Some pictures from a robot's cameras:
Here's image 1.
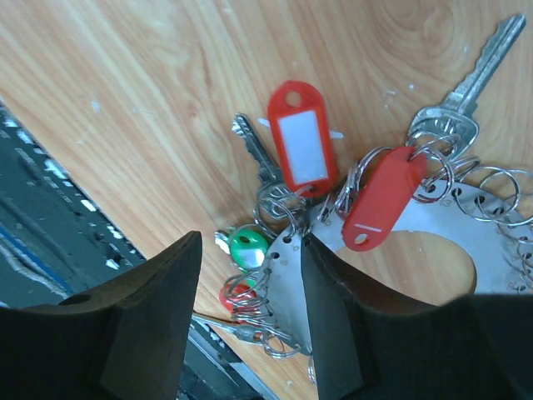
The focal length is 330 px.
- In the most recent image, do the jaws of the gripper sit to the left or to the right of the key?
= left
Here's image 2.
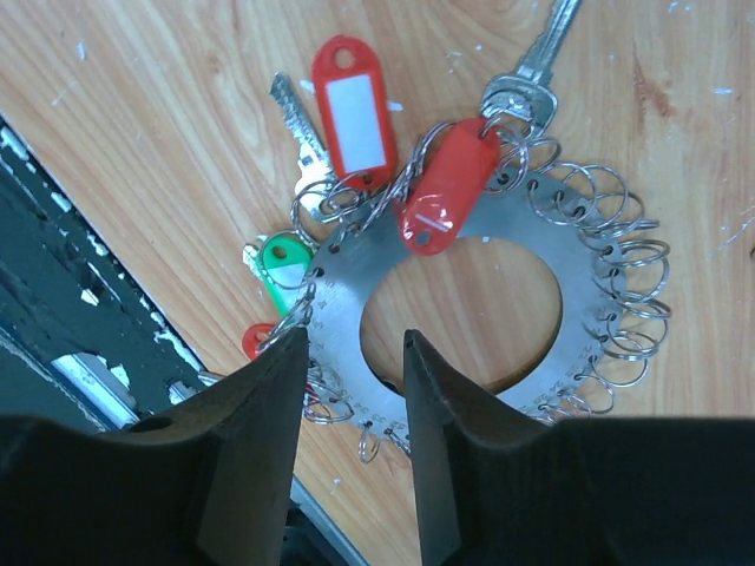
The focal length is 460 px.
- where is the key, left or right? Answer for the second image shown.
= right
